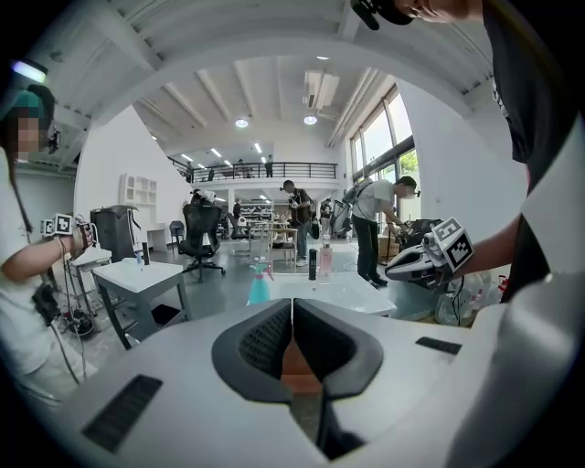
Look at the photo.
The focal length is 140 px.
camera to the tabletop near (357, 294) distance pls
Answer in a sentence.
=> The z-distance from the camera to the tabletop near (357, 294) is 0.60m.
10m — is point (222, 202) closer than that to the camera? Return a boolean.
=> true
